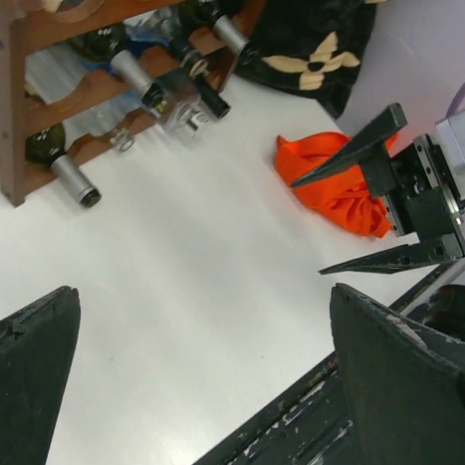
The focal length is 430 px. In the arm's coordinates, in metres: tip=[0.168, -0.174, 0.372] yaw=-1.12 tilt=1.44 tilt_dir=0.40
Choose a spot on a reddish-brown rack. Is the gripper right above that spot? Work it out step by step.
Reddish-brown rack: pixel (21, 27)
Going straight down, the gripper lands at: (88, 431)
Error right in the image ~ -0.114 m
Error up in the image ~ 0.260 m
Image right, in the arm's axes = (cos(yaw), sin(yaw)) = (cos(-1.12), sin(-1.12)) = (0.436, -0.900)
Image up, in the arm's axes = (-sin(yaw), cos(yaw)) = (0.900, 0.436)
Move = error right * image right + error up * image up = -0.114 * (0.436, -0.900) + 0.260 * (0.900, 0.436) = (0.184, 0.216) m
Goal = tip + move = (0.168, -0.174) + (0.184, 0.216) = (0.352, 0.042) m
Distance to move = sqrt(0.184**2 + 0.216**2) = 0.284 m
Lined up (within 0.02 m)? 0.284 >= 0.02, so no
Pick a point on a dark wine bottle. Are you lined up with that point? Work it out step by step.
Dark wine bottle: pixel (98, 45)
Going straight down, the gripper lands at: (88, 431)
Error right in the image ~ -0.059 m, after correcting for the viewing angle (in raw pixels, the point is right of the landing spot)
Error up in the image ~ 0.392 m
Image right, in the arm's axes = (cos(yaw), sin(yaw)) = (cos(-1.12), sin(-1.12)) = (0.436, -0.900)
Image up, in the arm's axes = (-sin(yaw), cos(yaw)) = (0.900, 0.436)
Move = error right * image right + error up * image up = -0.059 * (0.436, -0.900) + 0.392 * (0.900, 0.436) = (0.327, 0.224) m
Goal = tip + move = (0.168, -0.174) + (0.327, 0.224) = (0.495, 0.050) m
Distance to move = sqrt(0.327**2 + 0.224**2) = 0.396 m
Lined up (within 0.02 m)? 0.396 >= 0.02, so no
